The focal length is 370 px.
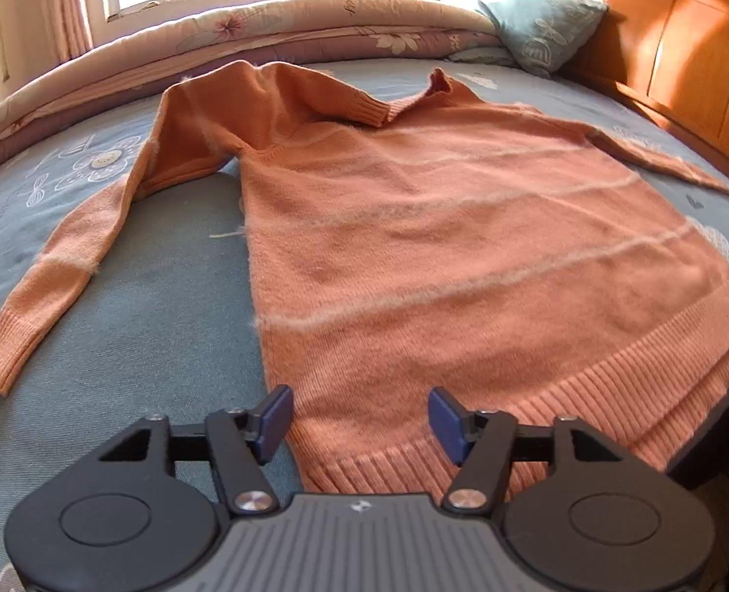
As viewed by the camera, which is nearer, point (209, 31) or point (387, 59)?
point (209, 31)

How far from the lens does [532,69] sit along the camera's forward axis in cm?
88.9

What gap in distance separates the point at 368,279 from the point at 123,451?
171 millimetres

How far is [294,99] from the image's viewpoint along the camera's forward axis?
38.5 centimetres

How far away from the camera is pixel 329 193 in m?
0.287

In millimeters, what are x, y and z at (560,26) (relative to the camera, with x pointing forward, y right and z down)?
(754, 595, -826)

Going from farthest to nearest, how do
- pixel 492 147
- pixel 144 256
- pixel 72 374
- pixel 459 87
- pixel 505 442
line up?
pixel 459 87
pixel 492 147
pixel 144 256
pixel 72 374
pixel 505 442

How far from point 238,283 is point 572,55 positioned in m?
1.229

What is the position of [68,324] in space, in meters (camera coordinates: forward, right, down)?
(0.197, -0.213, 0.018)

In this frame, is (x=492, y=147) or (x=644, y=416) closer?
(x=644, y=416)

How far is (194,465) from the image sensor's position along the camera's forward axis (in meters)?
0.140

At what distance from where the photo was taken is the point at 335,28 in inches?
31.82

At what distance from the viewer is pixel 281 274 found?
8.47 inches

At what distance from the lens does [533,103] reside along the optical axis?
59.4cm

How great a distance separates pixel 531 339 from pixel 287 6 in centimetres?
100.1

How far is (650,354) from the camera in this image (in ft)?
0.594

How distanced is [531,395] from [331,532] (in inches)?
6.03

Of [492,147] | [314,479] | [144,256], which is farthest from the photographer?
[492,147]

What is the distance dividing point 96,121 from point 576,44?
1.353 meters

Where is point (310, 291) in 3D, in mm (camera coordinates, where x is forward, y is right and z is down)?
(210, -31, -3)

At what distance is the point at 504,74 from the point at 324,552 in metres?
1.093

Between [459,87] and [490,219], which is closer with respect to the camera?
[490,219]

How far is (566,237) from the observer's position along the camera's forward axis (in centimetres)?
25.4
